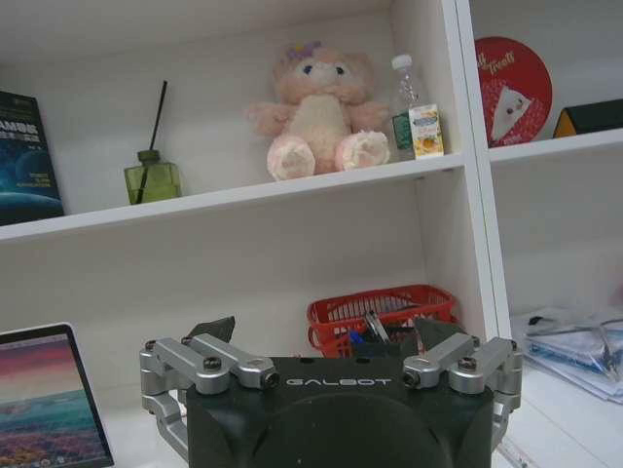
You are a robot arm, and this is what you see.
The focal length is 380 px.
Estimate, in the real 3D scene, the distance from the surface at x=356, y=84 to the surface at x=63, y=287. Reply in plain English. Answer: The real-world distance between the surface at x=356, y=84 and the surface at x=63, y=287 is approximately 71.8cm.
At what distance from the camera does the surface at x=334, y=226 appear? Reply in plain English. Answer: The surface at x=334, y=226 sits 79.2cm from the camera.
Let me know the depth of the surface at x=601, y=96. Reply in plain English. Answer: The distance between the lens and the surface at x=601, y=96 is 78.3cm.
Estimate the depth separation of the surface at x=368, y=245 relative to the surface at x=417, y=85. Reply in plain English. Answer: From the viewpoint, the surface at x=368, y=245 is farther than the surface at x=417, y=85 by approximately 17.5cm.
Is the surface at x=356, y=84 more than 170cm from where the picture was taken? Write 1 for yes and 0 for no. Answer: 0
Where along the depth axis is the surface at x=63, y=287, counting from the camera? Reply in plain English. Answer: The camera is separated from the surface at x=63, y=287 by 78.5cm.
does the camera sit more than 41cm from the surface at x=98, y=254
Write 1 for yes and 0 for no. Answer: 1
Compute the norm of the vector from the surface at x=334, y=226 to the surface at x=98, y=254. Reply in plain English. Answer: In the real scene, the surface at x=334, y=226 and the surface at x=98, y=254 are separated by 49.1cm, point to point.
